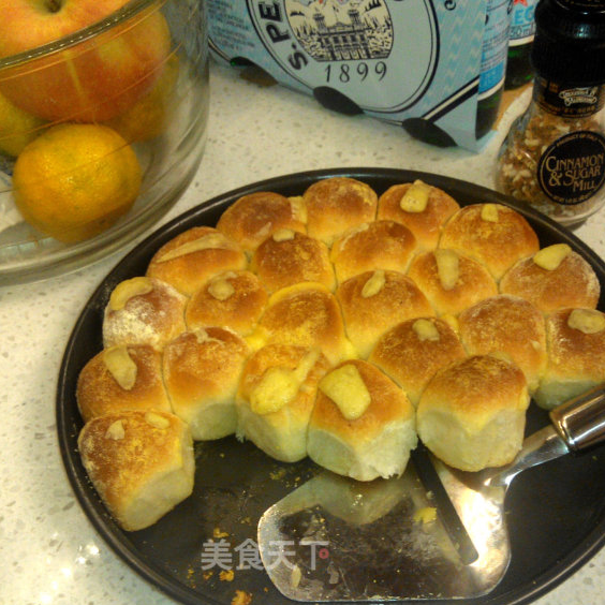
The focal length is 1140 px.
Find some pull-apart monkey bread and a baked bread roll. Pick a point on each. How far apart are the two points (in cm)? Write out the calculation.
Pull-apart monkey bread: at (338, 340), depth ≈ 54.6 cm
Baked bread roll: at (138, 463), depth ≈ 50.6 cm
Offset across the image ≈ 10.6 cm
Depth offset = 54.6 - 50.6 = 4.0 cm
Distance = sqrt(offset across the image^2 + depth offset^2) = sqrt(10.6^2 + 4.0^2) = 11.3 cm
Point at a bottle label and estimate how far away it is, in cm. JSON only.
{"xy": [575, 166], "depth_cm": 59.3}
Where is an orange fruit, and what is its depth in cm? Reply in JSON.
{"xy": [75, 180], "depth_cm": 57.4}
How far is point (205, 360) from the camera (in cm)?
53.2
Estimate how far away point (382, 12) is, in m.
0.630
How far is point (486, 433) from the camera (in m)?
0.505
